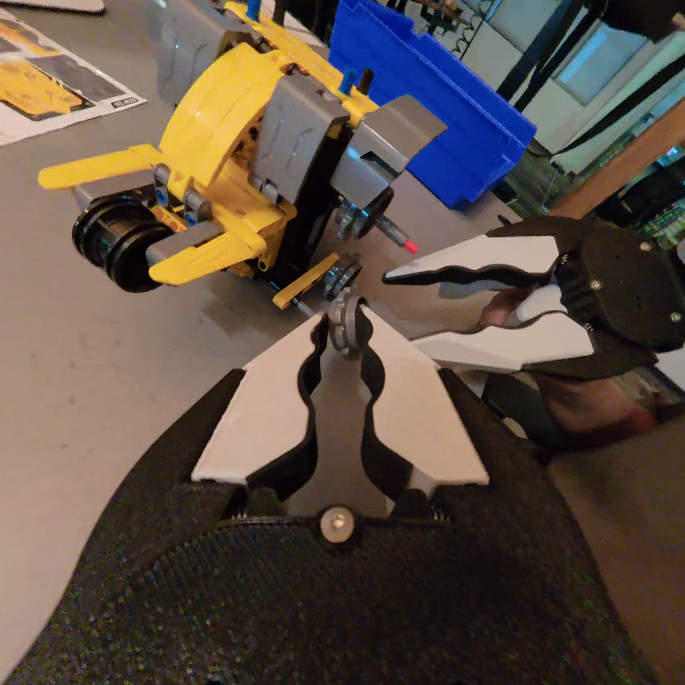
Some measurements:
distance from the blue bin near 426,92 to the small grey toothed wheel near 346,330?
37.9 cm
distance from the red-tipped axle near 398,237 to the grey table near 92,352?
16.2 cm
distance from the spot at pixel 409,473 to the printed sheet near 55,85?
35.4 cm
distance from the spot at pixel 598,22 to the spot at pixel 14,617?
727.0 cm
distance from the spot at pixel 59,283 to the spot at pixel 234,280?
8.9 cm
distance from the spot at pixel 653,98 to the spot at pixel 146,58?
578.5 cm
